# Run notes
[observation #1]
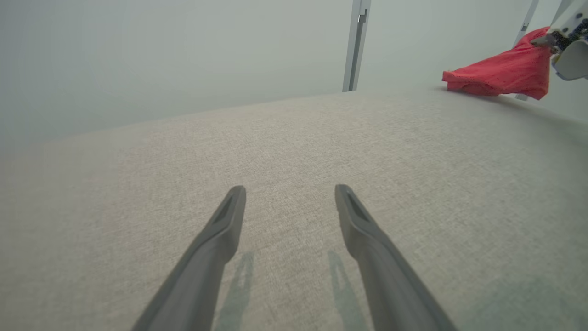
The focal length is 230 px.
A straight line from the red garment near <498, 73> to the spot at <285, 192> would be 434 mm long.
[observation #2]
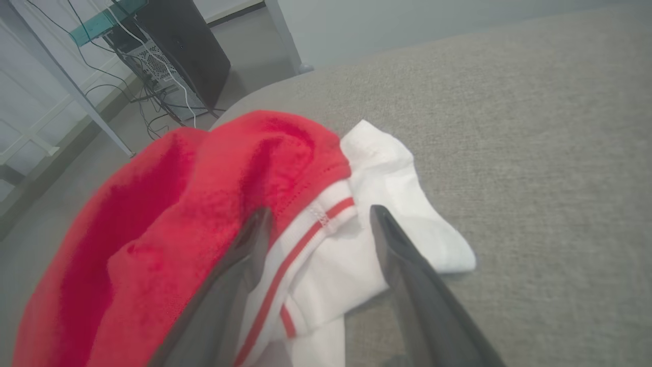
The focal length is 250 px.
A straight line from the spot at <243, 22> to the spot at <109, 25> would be 1581 mm long.
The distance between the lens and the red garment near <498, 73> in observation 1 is 356 mm.
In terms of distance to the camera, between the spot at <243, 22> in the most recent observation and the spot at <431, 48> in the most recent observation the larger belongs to the spot at <243, 22> in the most recent observation.
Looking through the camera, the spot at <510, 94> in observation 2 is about 138 mm away.
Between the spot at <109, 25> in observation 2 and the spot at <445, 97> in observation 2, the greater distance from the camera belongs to the spot at <109, 25> in observation 2.
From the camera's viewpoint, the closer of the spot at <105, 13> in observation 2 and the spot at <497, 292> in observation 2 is the spot at <497, 292> in observation 2.
